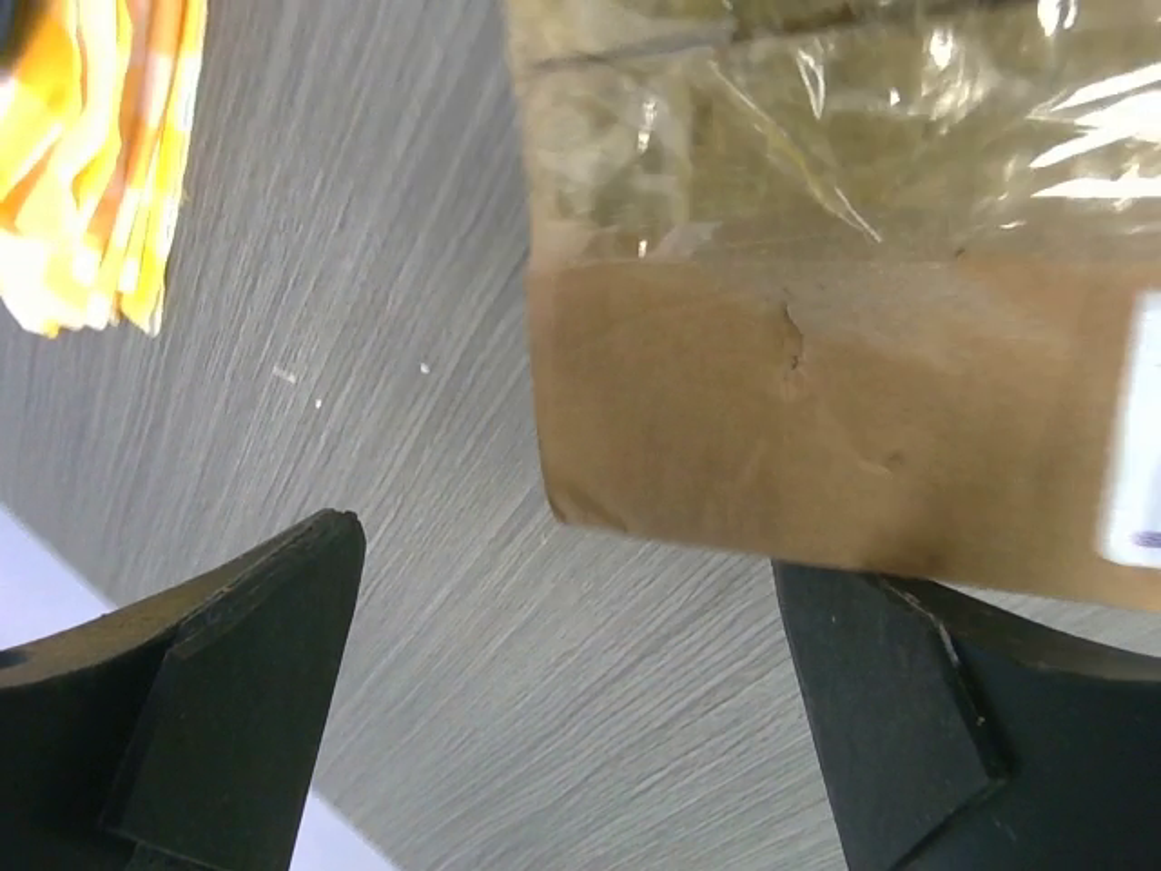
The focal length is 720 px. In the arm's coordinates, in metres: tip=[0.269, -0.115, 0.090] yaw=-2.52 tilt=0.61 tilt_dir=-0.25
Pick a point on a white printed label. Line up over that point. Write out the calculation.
White printed label: pixel (1131, 543)
Spot straight below the gripper: (672, 405)
Gap right in the picture ≈ 0.087 m
Gap up in the picture ≈ 0.030 m (as if seen from straight overhead; perspective puts the point's pixel below the landing spot)
Picture right, in the arm's axes = (cos(yaw), sin(yaw)) = (cos(-2.52), sin(-2.52)) = (-0.813, -0.582)
Picture up, in the arm's axes = (-sin(yaw), cos(yaw)) = (0.582, -0.813)
Move = gap right * picture right + gap up * picture up = 0.087 * (-0.813, -0.582) + 0.030 * (0.582, -0.813) = (-0.053, -0.075) m
Target = tip + move = (0.269, -0.115) + (-0.053, -0.075) = (0.216, -0.190) m
Distance to move = sqrt((-0.053)^2 + (-0.075)^2) = 0.092 m
Lined up already (within 0.02 m)? 0.092 >= 0.02, so no
